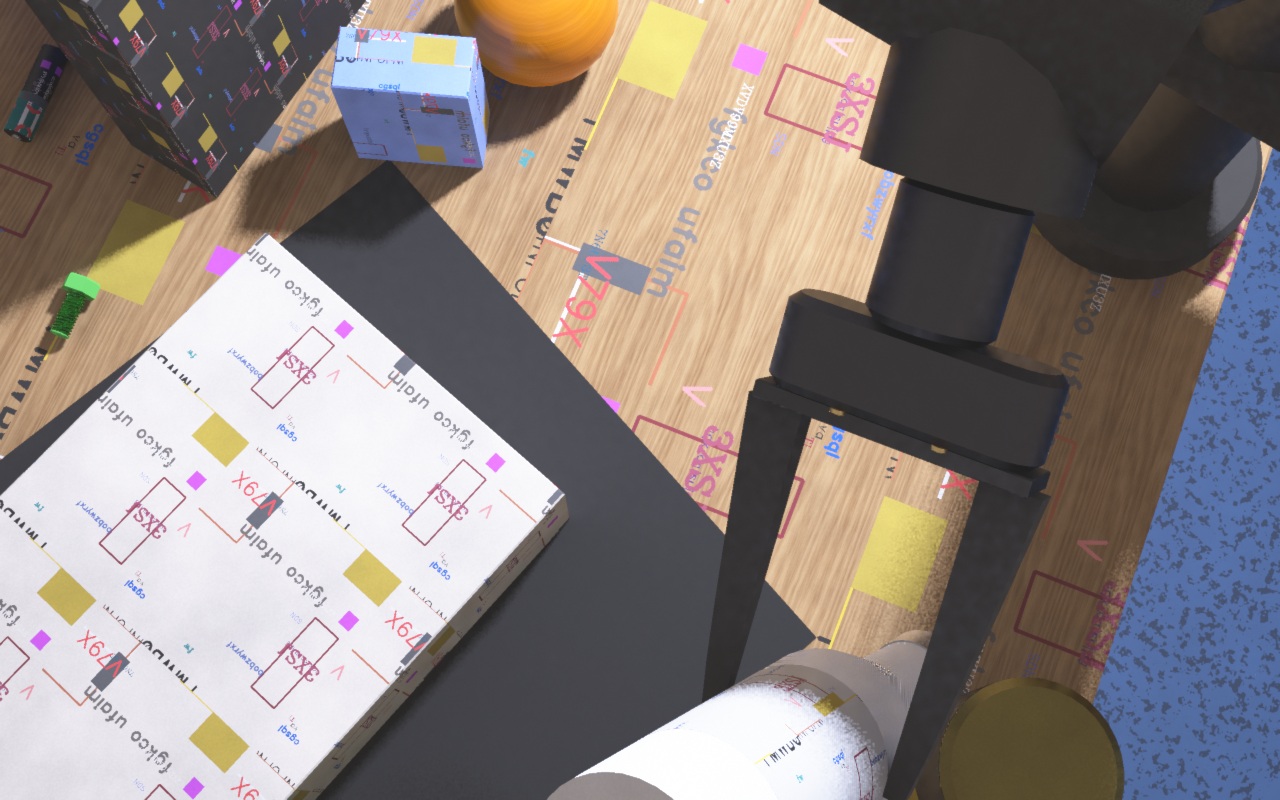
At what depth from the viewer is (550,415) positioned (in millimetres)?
774

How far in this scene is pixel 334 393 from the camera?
2.339 feet

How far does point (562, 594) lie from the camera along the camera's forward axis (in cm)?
75.2

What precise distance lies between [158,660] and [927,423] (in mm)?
378

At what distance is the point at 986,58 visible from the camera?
42.9 cm

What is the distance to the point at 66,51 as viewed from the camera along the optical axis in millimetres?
705

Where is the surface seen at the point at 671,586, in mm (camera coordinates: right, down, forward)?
(15, 89, 753)

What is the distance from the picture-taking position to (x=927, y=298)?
1.500 ft

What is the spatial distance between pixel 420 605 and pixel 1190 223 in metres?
0.410

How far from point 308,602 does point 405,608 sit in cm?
4.2

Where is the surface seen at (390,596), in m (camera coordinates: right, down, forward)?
(-0.109, 0.086, 0.690)

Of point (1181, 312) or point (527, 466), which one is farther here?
point (1181, 312)

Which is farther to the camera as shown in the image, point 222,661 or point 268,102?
point 268,102

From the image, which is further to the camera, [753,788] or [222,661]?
[222,661]

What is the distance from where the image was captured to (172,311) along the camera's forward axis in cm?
78.7

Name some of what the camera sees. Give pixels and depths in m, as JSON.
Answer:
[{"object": "bolt", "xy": [73, 303], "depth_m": 0.776}, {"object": "bottle", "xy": [776, 734], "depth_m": 0.457}]

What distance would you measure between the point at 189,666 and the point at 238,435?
0.340 ft

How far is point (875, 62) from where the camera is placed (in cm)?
82.5
